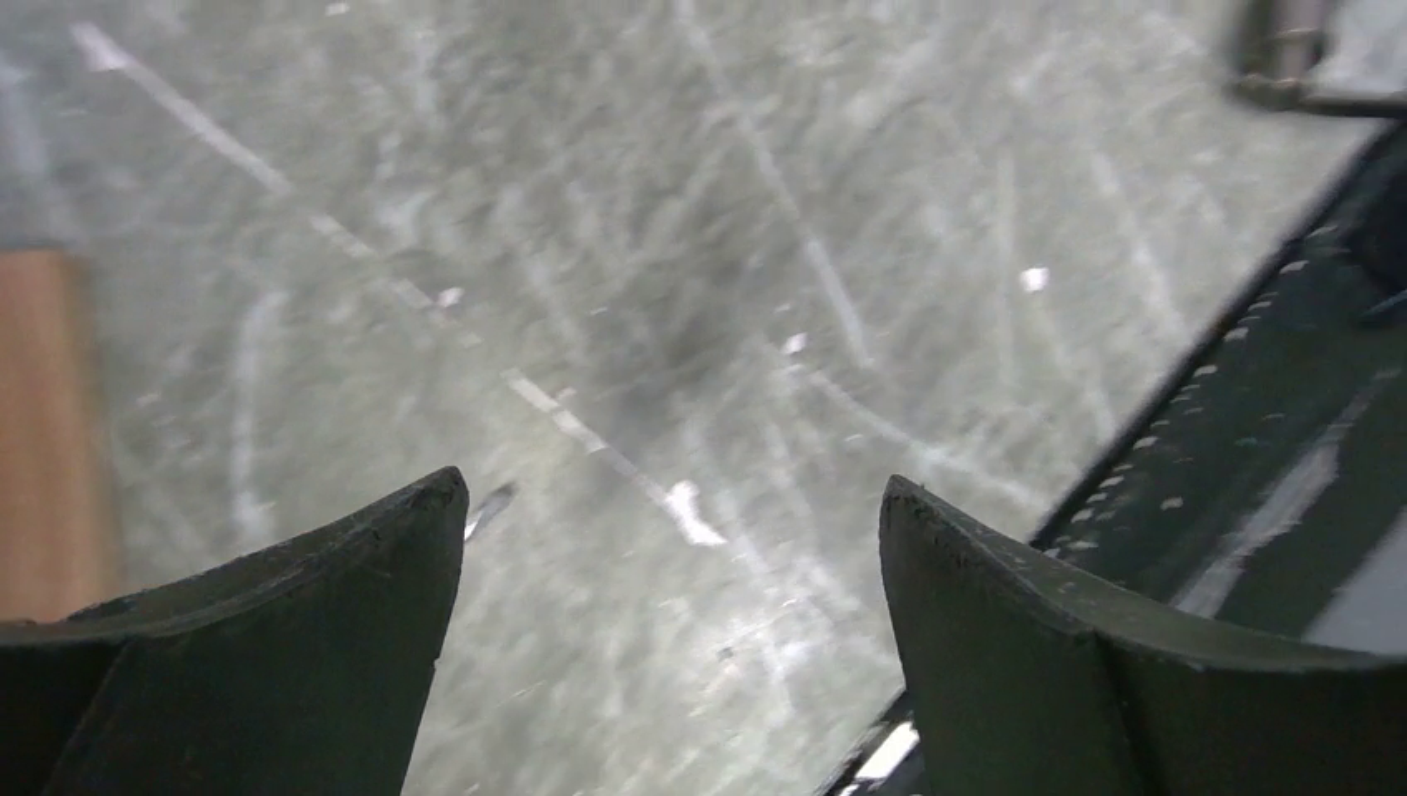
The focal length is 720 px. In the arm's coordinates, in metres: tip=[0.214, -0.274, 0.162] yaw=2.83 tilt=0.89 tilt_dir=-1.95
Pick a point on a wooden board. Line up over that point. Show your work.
Wooden board: at (42, 431)
Where the gripper would land: (660, 443)
Error right in the picture ≈ -0.239 m
Error up in the picture ≈ 0.004 m
Picture right, in the arm's axes = (cos(yaw), sin(yaw)) = (cos(2.83), sin(2.83)) = (-0.952, 0.307)
Picture up, in the arm's axes = (-sin(yaw), cos(yaw)) = (-0.307, -0.952)
Move = error right × picture right + error up × picture up = -0.239 × (-0.952, 0.307) + 0.004 × (-0.307, -0.952) = (0.226, -0.077) m
Goal = tip + move = (0.214, -0.274) + (0.226, -0.077) = (0.440, -0.351) m
Length of the move = √(0.226² + (-0.077)²) = 0.239 m
Lined up to begin with (within 0.02 m)? 0.239 ≥ 0.02, so no
